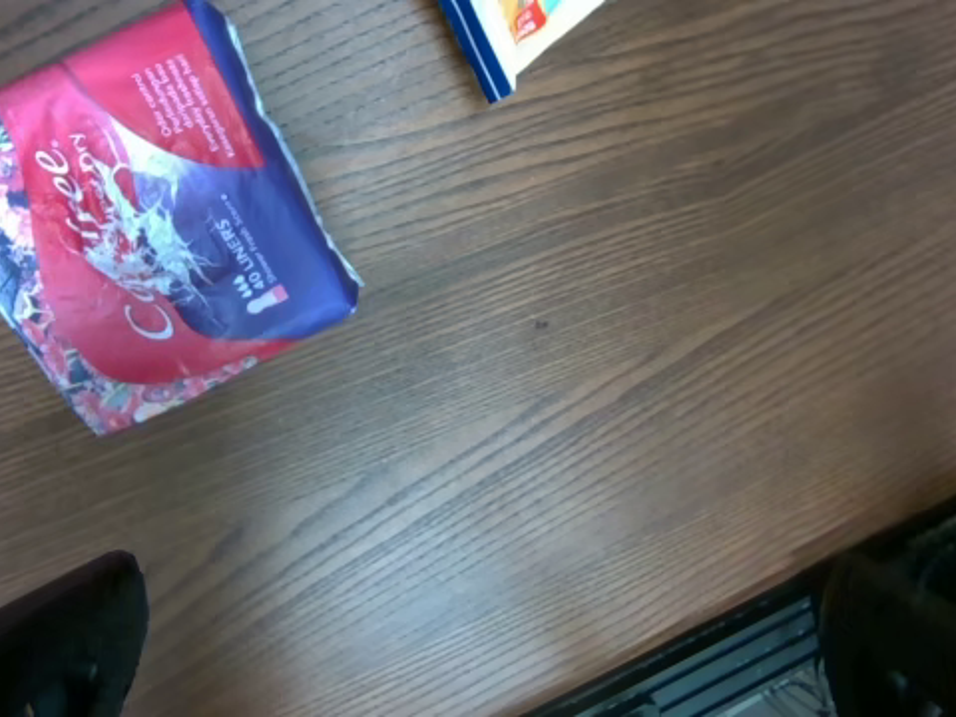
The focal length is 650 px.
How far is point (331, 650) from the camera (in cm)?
37.1
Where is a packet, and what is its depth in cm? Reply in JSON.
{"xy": [108, 186], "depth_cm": 23.0}
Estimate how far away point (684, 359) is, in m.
0.38
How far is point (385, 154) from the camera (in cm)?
30.9
